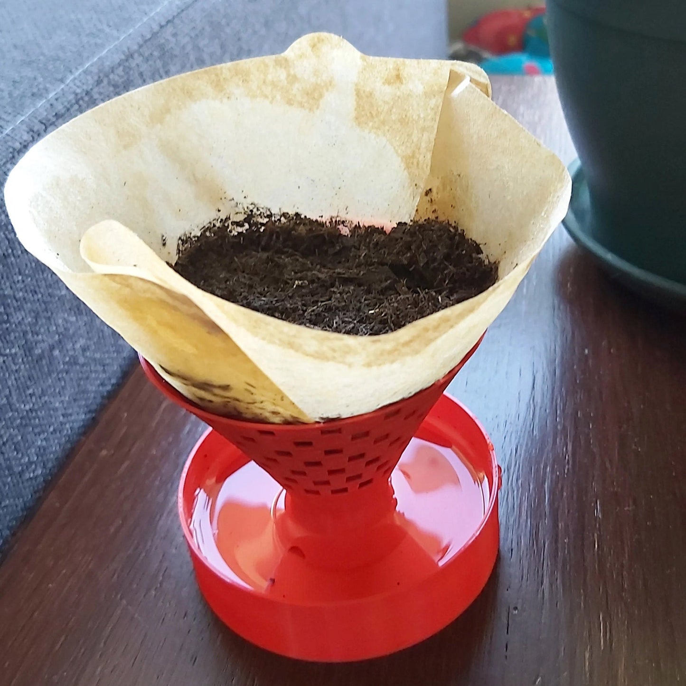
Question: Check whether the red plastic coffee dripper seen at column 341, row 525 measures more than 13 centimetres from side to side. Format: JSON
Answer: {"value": false}

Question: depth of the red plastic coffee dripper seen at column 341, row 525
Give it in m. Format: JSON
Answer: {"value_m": 0.321}

